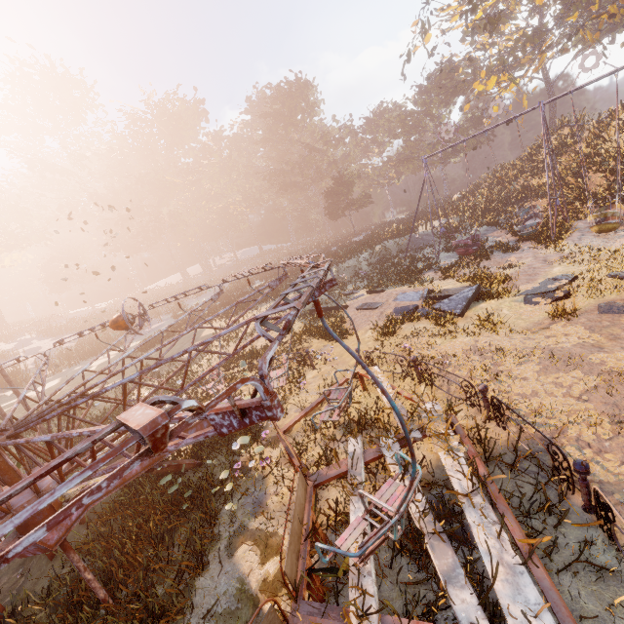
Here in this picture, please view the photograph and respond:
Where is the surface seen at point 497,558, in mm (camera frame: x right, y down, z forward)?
(1866, 2474, 3135)

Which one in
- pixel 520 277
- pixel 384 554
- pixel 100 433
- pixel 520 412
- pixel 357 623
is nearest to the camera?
pixel 100 433

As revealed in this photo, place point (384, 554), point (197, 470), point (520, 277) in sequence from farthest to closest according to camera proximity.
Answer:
1. point (520, 277)
2. point (197, 470)
3. point (384, 554)

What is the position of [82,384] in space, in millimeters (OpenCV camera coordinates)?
(-3740, 1183, 5082)

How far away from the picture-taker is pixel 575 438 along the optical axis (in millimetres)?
4855

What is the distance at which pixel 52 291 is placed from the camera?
177 ft

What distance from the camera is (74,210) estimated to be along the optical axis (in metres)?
48.9

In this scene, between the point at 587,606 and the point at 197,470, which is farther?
the point at 197,470

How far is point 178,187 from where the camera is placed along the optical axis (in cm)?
5559

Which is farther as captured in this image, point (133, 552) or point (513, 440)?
point (133, 552)

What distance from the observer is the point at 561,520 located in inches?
145

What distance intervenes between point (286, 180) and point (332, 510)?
179 feet

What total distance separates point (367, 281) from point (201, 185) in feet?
176

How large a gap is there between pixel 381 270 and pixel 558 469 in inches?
739

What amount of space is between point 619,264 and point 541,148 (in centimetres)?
2250

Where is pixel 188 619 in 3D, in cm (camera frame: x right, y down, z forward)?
(-175, 436, 442)

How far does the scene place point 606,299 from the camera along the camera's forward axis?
28.7 ft

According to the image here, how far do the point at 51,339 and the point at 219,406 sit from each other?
47.1 meters

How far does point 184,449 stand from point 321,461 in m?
4.37

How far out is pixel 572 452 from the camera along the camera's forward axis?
4.62 metres

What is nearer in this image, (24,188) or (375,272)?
(375,272)

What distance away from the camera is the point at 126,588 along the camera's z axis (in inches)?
199

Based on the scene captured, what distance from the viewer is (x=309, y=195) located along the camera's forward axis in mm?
78438
